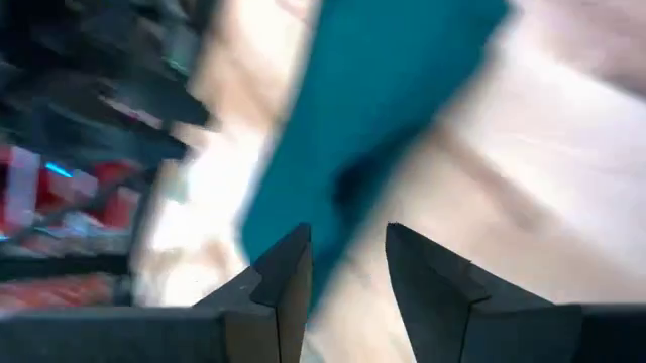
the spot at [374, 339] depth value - 6.8 in
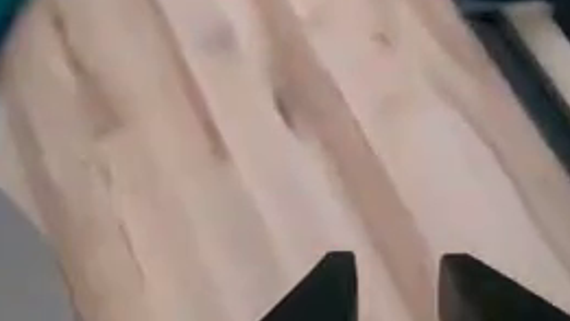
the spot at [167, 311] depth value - 19.0 in
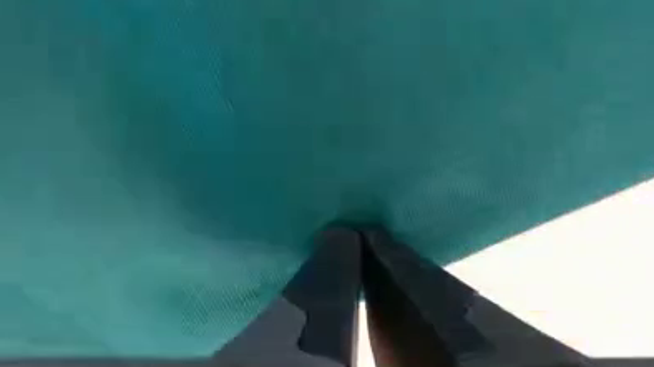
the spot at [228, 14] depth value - 3.6 in
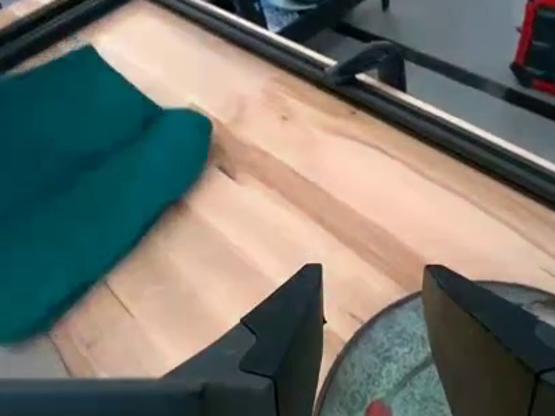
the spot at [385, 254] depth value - 13.2 in
